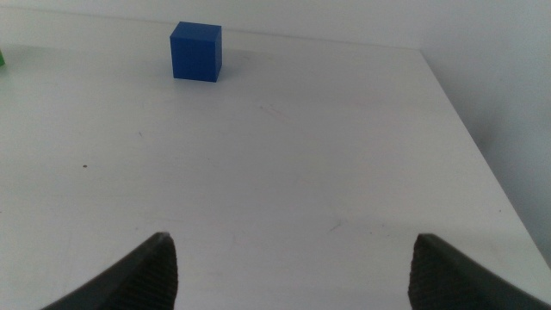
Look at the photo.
Operator: Aligning with the blue cube. Lateral correction? Vertical correction?
Robot: I'd say 97 millimetres left and 46 millimetres up.
Operator: Work out how far the blue cube is from the camera's viewpoint.
Robot: Maybe 441 millimetres.
